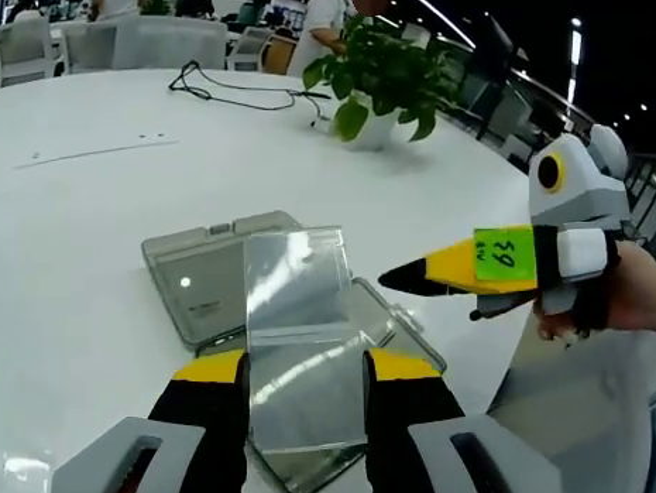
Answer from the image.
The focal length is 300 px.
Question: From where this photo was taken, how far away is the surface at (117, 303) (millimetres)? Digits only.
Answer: 205

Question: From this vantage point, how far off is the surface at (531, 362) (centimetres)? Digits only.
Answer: 28.9

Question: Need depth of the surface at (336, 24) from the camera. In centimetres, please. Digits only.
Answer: 125.7

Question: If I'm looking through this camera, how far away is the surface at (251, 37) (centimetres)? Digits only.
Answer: 221.4

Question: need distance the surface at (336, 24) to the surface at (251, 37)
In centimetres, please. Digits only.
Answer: 144.4

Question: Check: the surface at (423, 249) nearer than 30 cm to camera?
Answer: No.

